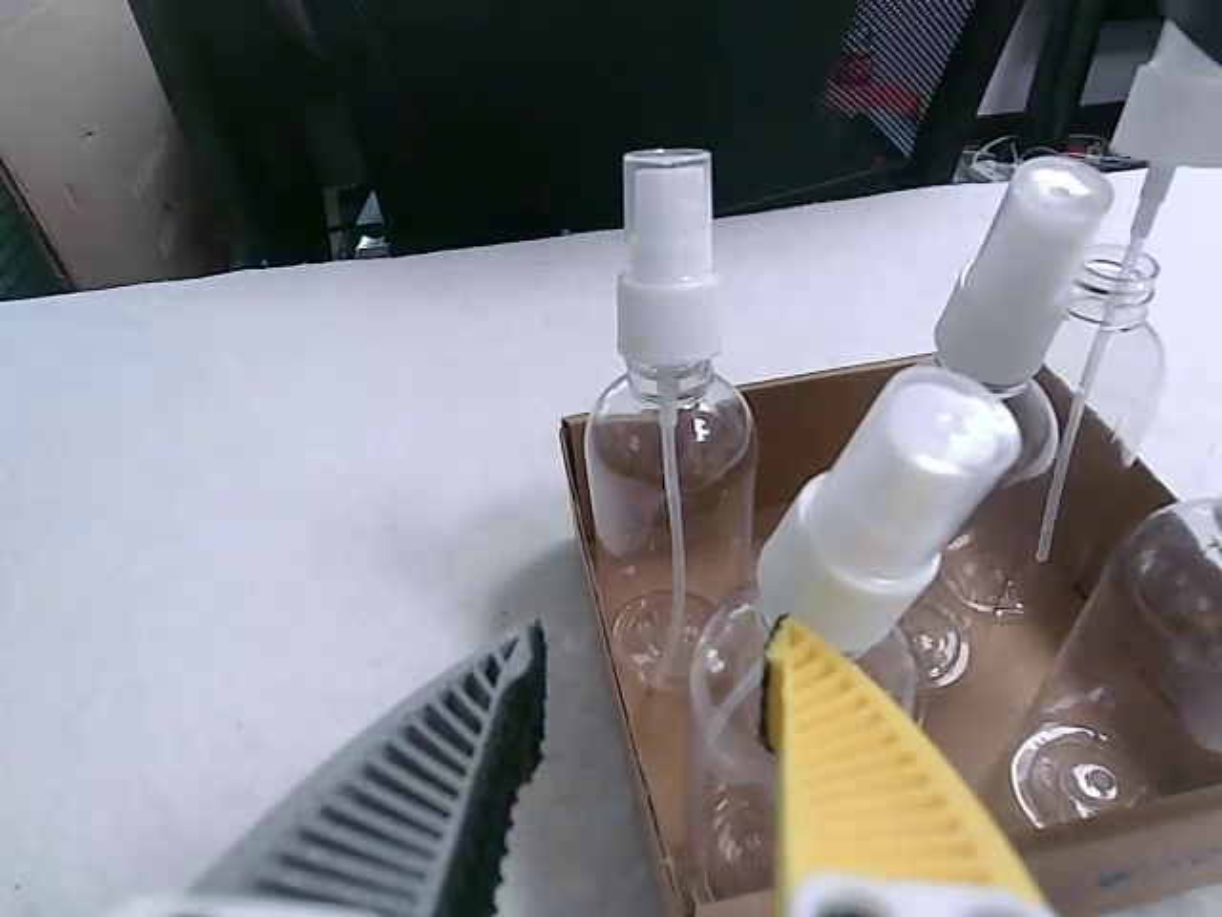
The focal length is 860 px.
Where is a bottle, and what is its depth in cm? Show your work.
Pixel: (673, 428)
Endpoints: (590, 419), (751, 419)
Apparent size = 751 − 590 = 161 px
Physical size ≈ 4.0 cm
Distance = focal length × physical size ÷ apparent size = 860 × 4.0 ÷ 161 = 21.4 cm
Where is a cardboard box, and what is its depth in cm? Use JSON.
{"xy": [90, 142], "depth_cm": 111.1}
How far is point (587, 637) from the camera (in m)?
0.281
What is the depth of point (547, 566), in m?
0.306
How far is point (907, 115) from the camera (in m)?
0.632
